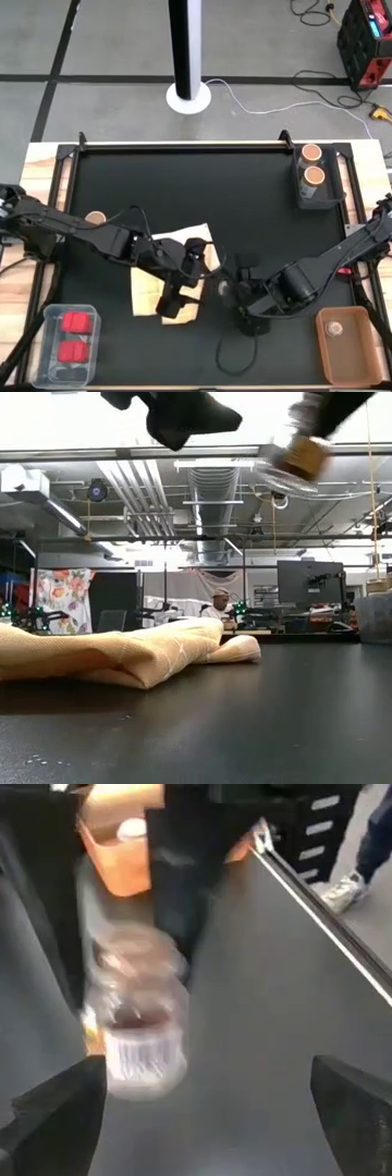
Question: How far off is the held jar at (136, 1023) from the hand's fingertips in centimetres? Tell me briefly.
Answer: The held jar at (136, 1023) lies roughly 4.4cm from the fingertips.

